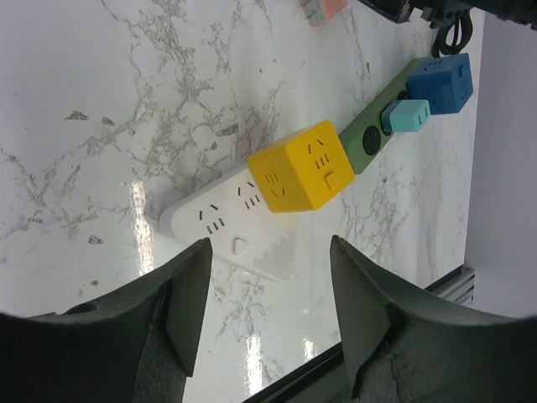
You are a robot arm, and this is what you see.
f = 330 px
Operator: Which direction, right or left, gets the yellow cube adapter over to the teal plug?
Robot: right
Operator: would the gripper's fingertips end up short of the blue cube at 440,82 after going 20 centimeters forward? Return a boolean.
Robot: True
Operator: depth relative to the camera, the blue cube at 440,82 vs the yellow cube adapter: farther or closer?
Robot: farther
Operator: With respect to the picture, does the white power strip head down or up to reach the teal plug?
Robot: up
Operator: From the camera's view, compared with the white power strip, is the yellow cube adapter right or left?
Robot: right
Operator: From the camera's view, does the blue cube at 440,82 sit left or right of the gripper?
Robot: right
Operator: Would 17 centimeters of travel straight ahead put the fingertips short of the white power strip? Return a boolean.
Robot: False
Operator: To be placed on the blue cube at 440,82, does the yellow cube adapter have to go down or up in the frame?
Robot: up
